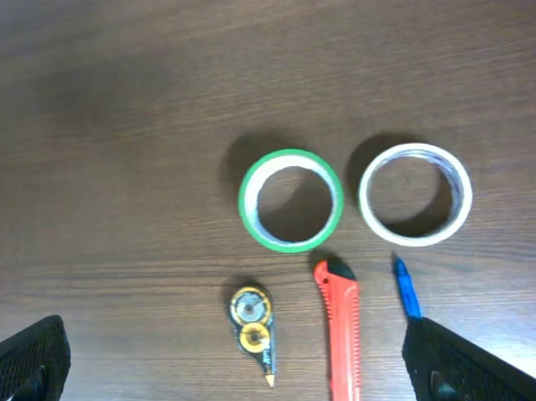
1. Swiping the green tape roll seen at 289,157 toward the gripper: right or left, from the camera's view?
left
2. Picture this frame reflected across its horizontal center line. On which side of the green tape roll seen at 289,157, right or left, does the white tape roll seen at 420,151 land?
right
